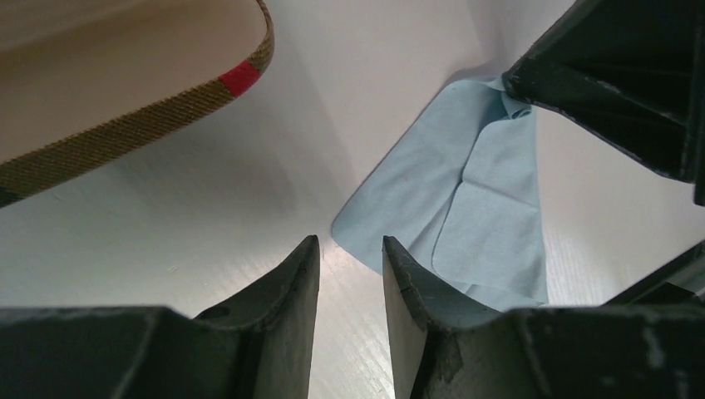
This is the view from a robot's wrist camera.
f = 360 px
(1) Relative to the gripper, how far over to the left or right is the light-blue cloth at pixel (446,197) (centimetres)? Just the number. Use signs: + is right.
Solution: +4.8
(2) How far ahead of the fingertips, along the gripper's axis, is the light-blue cloth (centimetres)? Just the number.
Solution: 3.3
